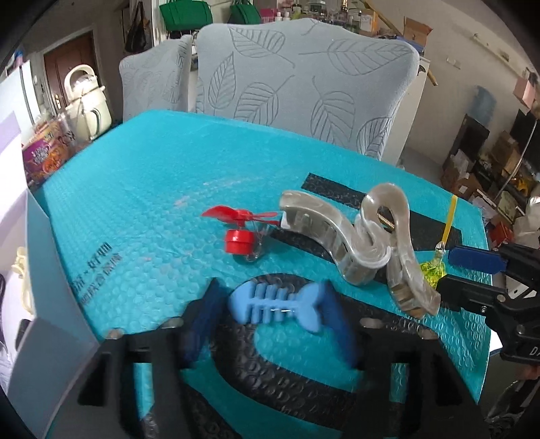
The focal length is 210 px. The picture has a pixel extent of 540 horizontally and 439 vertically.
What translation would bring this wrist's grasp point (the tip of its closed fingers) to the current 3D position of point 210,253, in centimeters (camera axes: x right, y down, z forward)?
(-4.1, -1.8, 1.0)

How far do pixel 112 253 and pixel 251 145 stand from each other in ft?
0.604

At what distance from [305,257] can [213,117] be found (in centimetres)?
24.7

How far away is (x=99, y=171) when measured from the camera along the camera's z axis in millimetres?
205

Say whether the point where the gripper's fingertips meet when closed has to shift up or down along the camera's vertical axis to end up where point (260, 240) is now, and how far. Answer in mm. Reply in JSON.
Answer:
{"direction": "up", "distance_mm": 27}

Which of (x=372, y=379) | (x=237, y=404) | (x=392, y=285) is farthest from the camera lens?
(x=392, y=285)

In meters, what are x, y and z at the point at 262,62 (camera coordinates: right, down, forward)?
(-0.012, -0.321, 0.305)

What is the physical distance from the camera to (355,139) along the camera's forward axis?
1.009ft

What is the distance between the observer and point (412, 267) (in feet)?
0.323

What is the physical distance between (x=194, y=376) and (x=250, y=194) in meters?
0.146

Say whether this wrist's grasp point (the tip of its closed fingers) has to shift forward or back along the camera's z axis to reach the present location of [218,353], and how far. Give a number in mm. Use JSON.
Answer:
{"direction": "back", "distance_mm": 32}

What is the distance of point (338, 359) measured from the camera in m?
0.097

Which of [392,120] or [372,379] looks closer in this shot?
[372,379]

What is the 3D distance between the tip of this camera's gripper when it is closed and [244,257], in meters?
0.024

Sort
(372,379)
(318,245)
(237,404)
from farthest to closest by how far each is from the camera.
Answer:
1. (318,245)
2. (237,404)
3. (372,379)

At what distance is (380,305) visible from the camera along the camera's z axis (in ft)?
0.383

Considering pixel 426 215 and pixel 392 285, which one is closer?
pixel 392 285

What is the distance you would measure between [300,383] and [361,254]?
0.258 ft

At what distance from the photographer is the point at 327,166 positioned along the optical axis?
7.94 inches

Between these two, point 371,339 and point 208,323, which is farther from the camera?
point 208,323

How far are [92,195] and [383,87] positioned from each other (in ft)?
1.460

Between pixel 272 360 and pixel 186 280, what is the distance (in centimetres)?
7.4

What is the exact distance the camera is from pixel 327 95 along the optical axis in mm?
294

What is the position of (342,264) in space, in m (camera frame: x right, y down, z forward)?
(0.047, 0.023, 0.125)

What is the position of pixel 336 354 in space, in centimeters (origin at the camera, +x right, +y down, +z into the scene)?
(3.9, 7.2, 9.9)

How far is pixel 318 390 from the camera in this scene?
8.5 centimetres

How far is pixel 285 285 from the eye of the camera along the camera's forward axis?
127 millimetres
